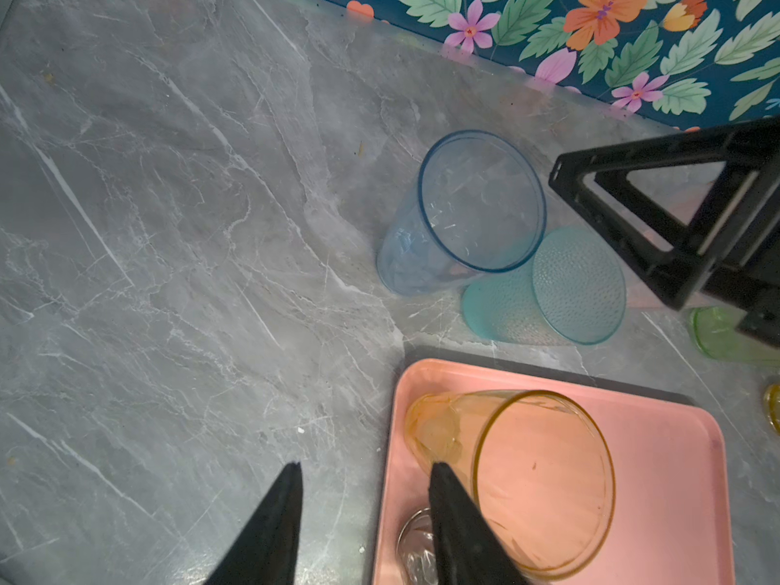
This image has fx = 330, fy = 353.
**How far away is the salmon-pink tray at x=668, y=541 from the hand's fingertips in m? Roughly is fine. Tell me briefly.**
Around 0.43 m to the salmon-pink tray.

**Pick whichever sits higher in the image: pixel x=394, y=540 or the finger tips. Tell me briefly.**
In the image, the finger tips appear higher than pixel x=394, y=540.

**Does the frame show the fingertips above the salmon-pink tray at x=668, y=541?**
Yes.

